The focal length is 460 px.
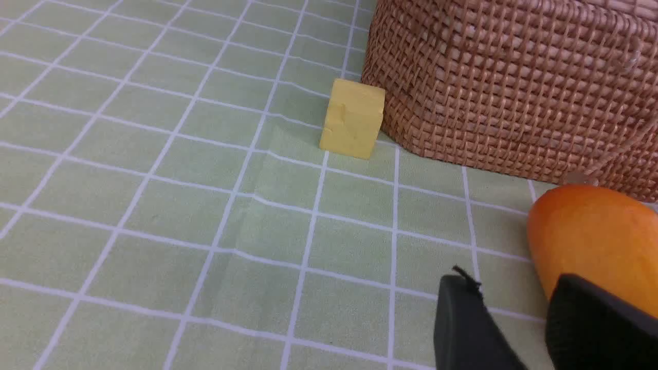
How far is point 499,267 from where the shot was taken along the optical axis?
26.9cm

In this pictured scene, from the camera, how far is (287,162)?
0.973ft

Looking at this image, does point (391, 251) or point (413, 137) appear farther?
point (413, 137)

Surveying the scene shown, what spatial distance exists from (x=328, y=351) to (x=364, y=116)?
0.141 meters

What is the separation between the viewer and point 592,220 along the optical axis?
0.229 meters

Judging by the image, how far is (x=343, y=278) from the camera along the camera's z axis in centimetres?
24.4

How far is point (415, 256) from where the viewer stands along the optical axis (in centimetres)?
26.3

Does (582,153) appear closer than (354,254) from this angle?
No

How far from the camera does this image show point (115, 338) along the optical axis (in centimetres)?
20.3

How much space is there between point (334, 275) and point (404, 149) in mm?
121

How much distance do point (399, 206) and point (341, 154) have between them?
5.4 centimetres

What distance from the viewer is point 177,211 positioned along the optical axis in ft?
0.839

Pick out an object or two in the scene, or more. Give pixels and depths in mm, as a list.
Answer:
- mango (591,236): 224 mm

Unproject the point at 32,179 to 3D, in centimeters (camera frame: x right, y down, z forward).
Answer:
(-16.2, -0.6, 25.3)

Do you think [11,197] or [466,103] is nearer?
[11,197]

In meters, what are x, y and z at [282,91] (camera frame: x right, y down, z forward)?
(-0.037, -0.075, 0.349)

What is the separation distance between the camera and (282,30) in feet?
1.339

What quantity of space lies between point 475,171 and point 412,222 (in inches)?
2.99
